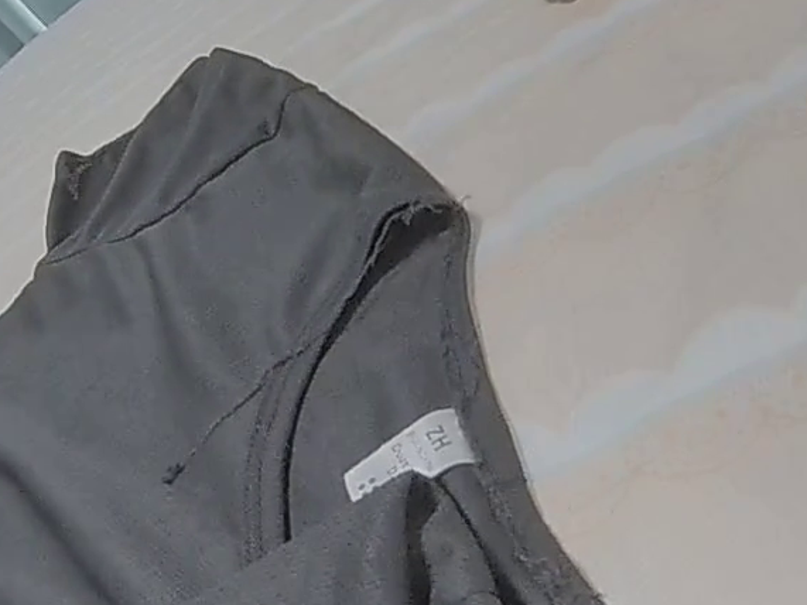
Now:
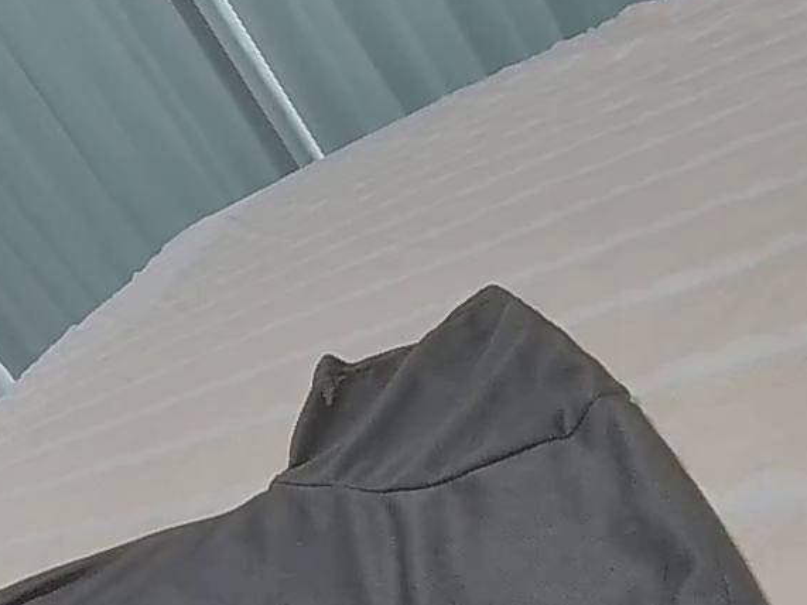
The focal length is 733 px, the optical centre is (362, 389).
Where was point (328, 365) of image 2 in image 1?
[66, 160]
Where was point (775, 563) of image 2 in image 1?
[442, 158]
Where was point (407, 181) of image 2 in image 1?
[127, 17]
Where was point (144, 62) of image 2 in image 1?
out of view
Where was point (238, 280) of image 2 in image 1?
out of view
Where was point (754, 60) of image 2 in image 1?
out of view
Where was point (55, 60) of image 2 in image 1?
out of view
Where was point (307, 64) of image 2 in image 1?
out of view
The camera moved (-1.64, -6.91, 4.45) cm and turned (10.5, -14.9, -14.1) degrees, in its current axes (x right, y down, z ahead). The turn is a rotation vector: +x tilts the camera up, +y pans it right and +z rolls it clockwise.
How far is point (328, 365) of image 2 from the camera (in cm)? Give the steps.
In image 1: (66, 160)
Lens distortion: too large to triangulate
Depth by eye ≈ 41.5 cm
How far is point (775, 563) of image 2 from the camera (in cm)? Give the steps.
In image 1: (442, 158)
Lens distortion: too large to triangulate
Depth by eye ≈ 19.4 cm
